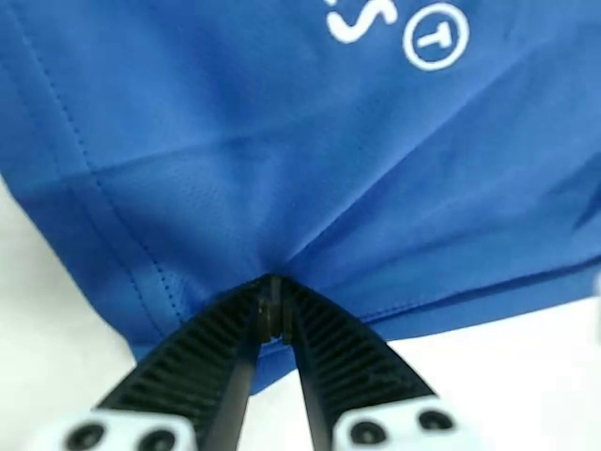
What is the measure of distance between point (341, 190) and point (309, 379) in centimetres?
4.7

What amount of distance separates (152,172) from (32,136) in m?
0.027

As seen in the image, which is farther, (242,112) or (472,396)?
(472,396)

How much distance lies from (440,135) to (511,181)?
0.027m

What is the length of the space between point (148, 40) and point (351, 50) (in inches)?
1.74

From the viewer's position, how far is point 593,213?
12.5 centimetres

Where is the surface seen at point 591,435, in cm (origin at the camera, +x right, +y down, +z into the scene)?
(10.1, 7.2, 14.5)

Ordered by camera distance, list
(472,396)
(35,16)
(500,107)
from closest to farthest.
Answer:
(35,16) < (500,107) < (472,396)

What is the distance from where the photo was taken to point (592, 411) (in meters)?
0.140

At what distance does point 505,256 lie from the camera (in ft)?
0.418

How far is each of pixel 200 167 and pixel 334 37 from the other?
43mm

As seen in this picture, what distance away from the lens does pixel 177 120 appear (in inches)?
3.87

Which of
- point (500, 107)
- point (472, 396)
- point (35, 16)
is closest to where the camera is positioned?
point (35, 16)

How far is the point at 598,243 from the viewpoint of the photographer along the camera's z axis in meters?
0.127

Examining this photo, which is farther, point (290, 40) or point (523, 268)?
point (523, 268)

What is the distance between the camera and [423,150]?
0.111 m

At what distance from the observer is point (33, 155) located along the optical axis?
97 millimetres

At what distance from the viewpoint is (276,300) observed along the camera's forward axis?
0.378ft

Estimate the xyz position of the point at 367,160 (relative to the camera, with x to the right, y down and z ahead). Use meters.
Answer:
(0.017, -0.017, 0.107)

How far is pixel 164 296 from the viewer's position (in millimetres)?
115

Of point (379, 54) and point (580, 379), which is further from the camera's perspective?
point (580, 379)

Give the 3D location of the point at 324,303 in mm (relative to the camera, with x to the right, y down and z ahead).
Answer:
(6, 20, 110)
